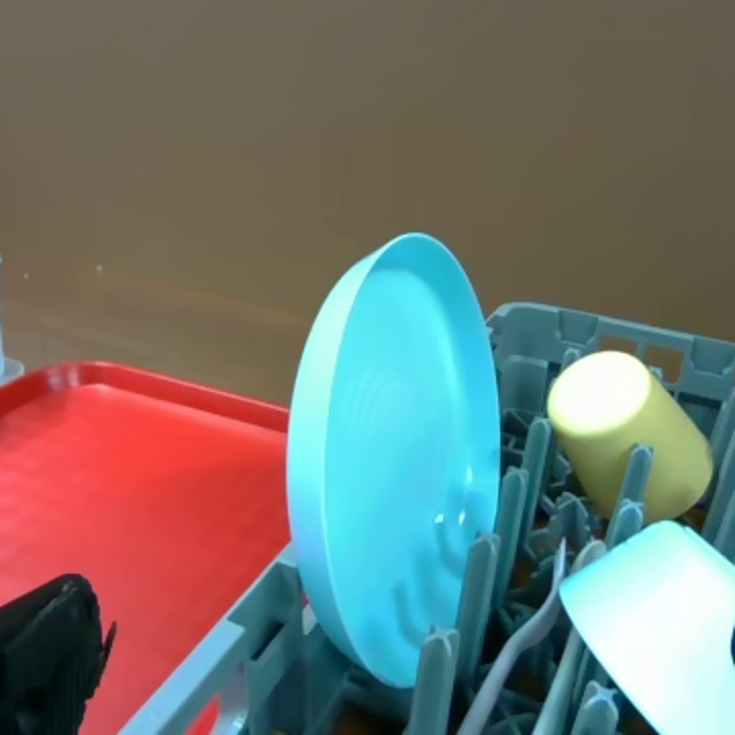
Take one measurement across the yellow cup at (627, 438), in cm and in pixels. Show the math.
Actual size ≈ 6.6 cm
Edges: (575, 473), (679, 404)
Size in the image = √((679 − 575)² + (473 − 404)²) = 125 px
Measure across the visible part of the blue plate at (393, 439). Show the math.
Actual size ≈ 17.1 cm
Edges: (381, 679), (405, 235)
Size in the image = √((405 − 381)² + (679 − 235)²) = 445 px
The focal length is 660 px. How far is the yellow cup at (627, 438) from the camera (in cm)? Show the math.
Depth = focal length × actual size ÷ size in the image = 660 × 6.6 ÷ 125 = 34.8 cm
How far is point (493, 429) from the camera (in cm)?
35.7
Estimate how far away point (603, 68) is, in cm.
52.1
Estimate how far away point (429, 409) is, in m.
0.329
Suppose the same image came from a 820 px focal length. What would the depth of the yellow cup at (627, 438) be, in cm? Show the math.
Depth = focal length × actual size ÷ size in the image = 820 × 6.6 ÷ 125 = 43.3 cm
